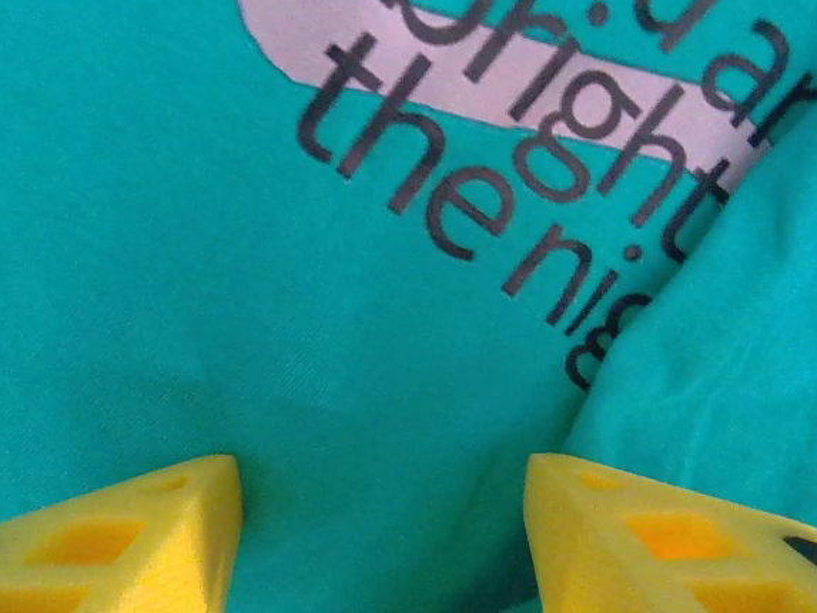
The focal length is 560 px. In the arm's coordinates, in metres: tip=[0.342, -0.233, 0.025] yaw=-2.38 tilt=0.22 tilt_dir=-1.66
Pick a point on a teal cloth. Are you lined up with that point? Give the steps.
Teal cloth: at (166, 288)
Where the gripper would land: (381, 480)
Gap right in the image: about -0.030 m
Gap up in the image: about 0.037 m
Image right, in the arm's axes = (cos(yaw), sin(yaw)) = (cos(-2.38), sin(-2.38)) = (-0.724, -0.690)
Image up, in the arm's axes = (-sin(yaw), cos(yaw)) = (0.690, -0.724)
Move = gap right * image right + gap up * image up = -0.030 * (-0.724, -0.690) + 0.037 * (0.690, -0.724) = (0.047, -0.006) m
Target = tip + move = (0.342, -0.233) + (0.047, -0.006) = (0.389, -0.239) m
Length of the move = sqrt(0.047^2 + (-0.006)^2) = 0.047 m
Lined up (within 0.02 m)? 0.047 >= 0.02, so no
